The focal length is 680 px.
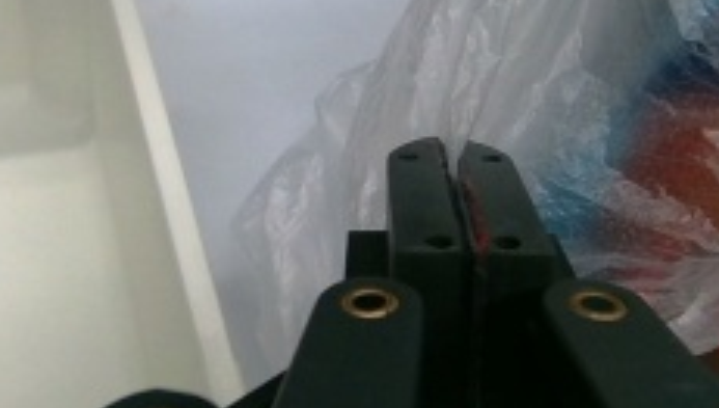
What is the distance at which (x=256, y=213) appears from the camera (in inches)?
7.98

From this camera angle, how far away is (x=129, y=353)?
0.177 metres

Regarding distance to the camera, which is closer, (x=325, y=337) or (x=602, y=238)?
(x=325, y=337)

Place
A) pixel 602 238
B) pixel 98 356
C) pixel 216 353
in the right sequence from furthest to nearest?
pixel 98 356
pixel 602 238
pixel 216 353

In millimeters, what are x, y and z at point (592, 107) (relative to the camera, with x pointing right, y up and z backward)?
(42, 18, -120)

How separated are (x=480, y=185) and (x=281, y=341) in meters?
0.103

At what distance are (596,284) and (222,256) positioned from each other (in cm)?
13.9

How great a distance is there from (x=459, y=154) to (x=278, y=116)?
12.5 cm

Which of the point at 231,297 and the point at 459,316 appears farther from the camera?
the point at 231,297

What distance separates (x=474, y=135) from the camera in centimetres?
12.7

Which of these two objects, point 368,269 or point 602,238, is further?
point 602,238

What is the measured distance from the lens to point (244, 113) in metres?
0.231

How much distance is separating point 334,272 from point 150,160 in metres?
0.080

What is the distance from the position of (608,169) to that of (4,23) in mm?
171

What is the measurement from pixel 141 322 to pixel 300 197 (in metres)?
0.058

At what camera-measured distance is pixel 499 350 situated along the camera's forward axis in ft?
0.263

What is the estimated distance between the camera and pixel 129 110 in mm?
138

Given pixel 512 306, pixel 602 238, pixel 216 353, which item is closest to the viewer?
pixel 512 306

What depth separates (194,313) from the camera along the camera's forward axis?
10.3 centimetres

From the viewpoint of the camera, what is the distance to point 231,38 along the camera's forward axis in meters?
0.251

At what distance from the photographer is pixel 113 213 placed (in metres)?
0.194

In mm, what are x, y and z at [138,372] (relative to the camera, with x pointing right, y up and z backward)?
(-56, -42, -175)

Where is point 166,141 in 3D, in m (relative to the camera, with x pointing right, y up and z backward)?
(-0.034, 0.011, -0.119)
